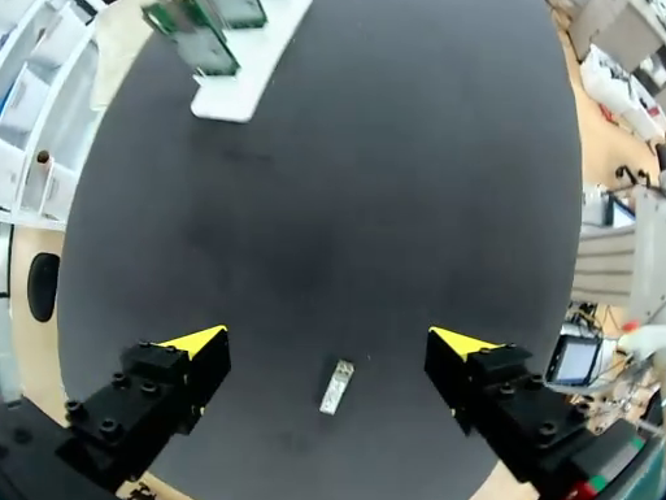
1. The spot at pixel <212, 430> or the spot at pixel <187, 55>: which one is farther away from the camera?
The spot at pixel <212, 430>
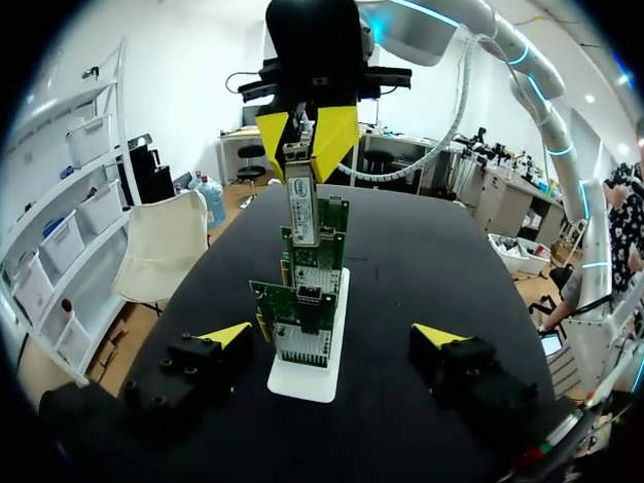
2. The spot at pixel <500, 175> or the optical module at <301, 208>: which one is farther away from the camera?
The spot at pixel <500, 175>
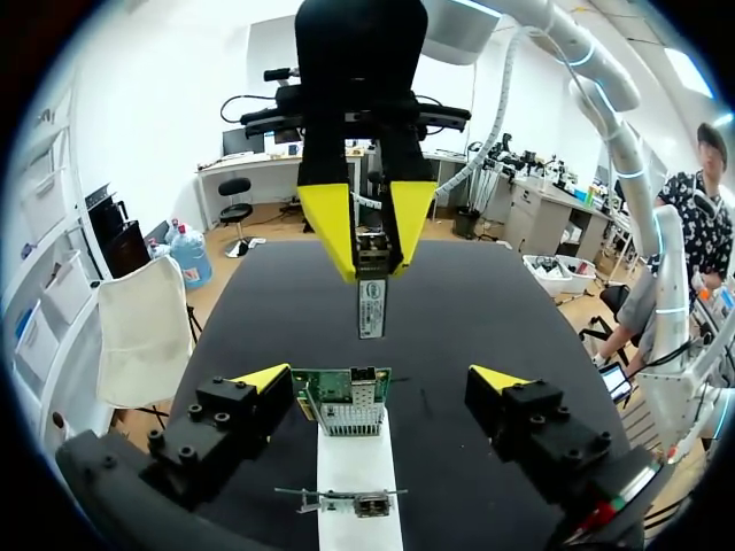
3. The green card at <341, 402> or the spot at pixel <470, 132>: which one is farther away from the camera?
The spot at pixel <470, 132>
